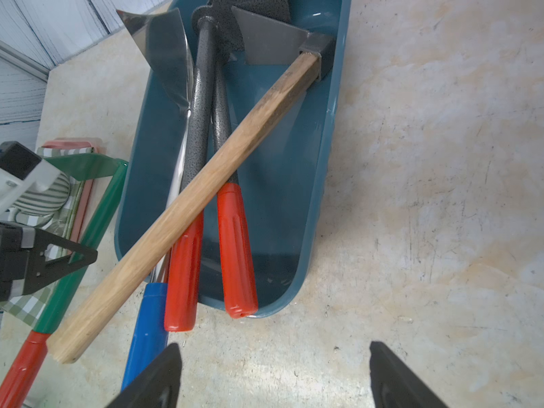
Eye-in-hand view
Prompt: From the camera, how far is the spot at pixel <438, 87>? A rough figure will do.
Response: I'd estimate 22 cm.

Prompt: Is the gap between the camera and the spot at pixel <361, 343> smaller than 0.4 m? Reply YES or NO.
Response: YES

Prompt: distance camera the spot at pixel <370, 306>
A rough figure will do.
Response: I'd estimate 21 cm.

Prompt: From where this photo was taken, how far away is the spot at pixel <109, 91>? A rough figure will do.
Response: The depth is 50 cm.

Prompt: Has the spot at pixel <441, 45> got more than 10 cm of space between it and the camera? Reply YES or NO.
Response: YES

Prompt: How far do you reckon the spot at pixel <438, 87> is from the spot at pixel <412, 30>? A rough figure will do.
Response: My estimate is 7 cm.

